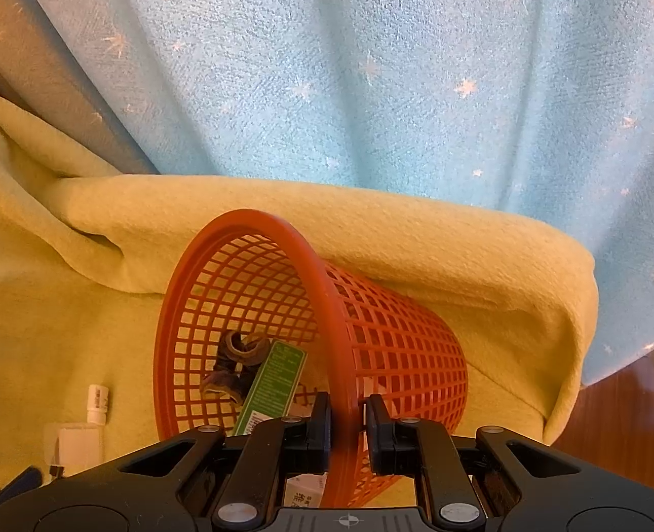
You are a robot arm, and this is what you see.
### Where along the depth axis is the green-and-white box near <273, 383>, counting from the camera?
Options: 22.9 cm | 49.7 cm
22.9 cm

### Compared to the dark purple scrunchie near <235, 362>, how much farther from the lens is the small white bottle near <97, 404>?
Options: 8.0 cm | 12.7 cm | 20.2 cm | 32.2 cm
12.7 cm

### I'd like the distance from the camera to the spot at pixel <264, 447>.
Options: 3.9 cm | 7.8 cm
7.8 cm

### Let me know the depth of the spot at pixel <136, 278>.
Options: 12.0 cm | 22.4 cm | 41.7 cm
41.7 cm

### Find which of the flat white packet near <78, 446> and the light blue starred curtain near <400, 73> lies farther from the camera.
Options: the light blue starred curtain | the flat white packet
the flat white packet

### Can you tell if the spot at pixel <226, 326> is more than 10 cm away from the camera?
Options: No | Yes
Yes

### How far away does the spot at pixel <420, 103> sit from the point where this was shot?
Options: 59.2 cm | 30.1 cm | 15.3 cm
30.1 cm

